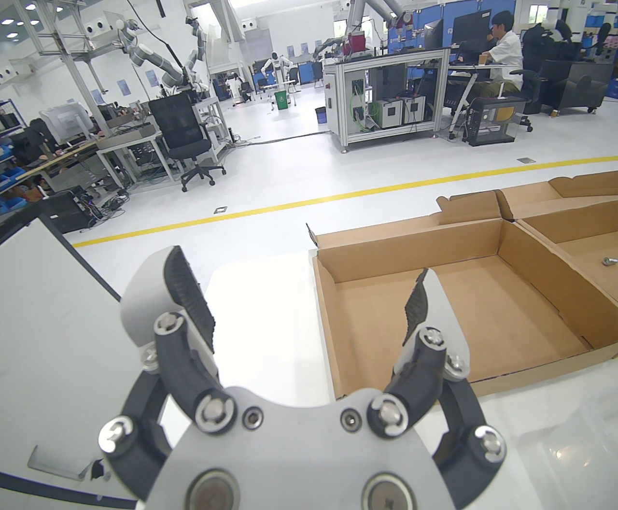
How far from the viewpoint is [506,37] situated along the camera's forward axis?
206.5 centimetres

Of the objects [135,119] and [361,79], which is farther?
[135,119]

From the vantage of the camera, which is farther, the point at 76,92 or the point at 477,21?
the point at 76,92

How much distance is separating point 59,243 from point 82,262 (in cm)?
5.8

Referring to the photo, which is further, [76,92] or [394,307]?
[76,92]

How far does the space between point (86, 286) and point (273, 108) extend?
6281 mm

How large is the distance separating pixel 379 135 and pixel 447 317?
335.2cm

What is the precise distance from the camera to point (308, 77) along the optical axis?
17.599 ft

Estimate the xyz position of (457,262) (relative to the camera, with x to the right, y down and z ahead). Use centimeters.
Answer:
(27.1, 0.7, 39.1)

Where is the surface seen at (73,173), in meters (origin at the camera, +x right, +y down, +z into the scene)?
(-3.125, -1.168, 2.952)

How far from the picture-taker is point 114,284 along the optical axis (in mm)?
1768

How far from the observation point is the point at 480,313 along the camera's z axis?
31.3 cm

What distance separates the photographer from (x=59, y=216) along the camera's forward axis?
2634mm

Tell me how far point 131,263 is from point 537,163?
384.8 centimetres

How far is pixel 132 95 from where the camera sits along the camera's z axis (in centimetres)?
377.4

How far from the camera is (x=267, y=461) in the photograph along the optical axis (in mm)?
52

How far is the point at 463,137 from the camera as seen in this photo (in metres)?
2.72

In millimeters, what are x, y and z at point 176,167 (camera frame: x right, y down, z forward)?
(-1985, -1450, 3604)

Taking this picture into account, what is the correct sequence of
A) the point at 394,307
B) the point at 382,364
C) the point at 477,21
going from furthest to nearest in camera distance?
the point at 477,21 > the point at 394,307 > the point at 382,364

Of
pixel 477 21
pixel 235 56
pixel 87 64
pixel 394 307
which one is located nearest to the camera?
pixel 394 307

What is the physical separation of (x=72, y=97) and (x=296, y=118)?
389.9 centimetres

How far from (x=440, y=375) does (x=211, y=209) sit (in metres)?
2.66

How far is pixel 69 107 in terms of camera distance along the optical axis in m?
3.15
